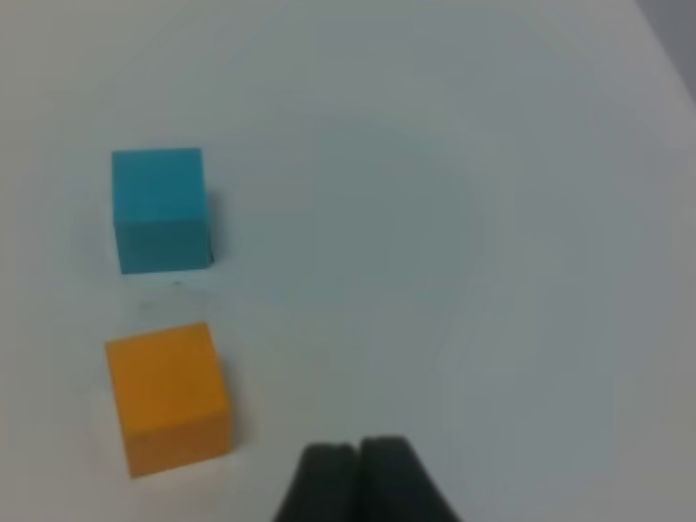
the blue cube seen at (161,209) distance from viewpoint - 16 inches
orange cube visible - yes
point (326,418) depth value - 16 inches
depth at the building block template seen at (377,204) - not in view
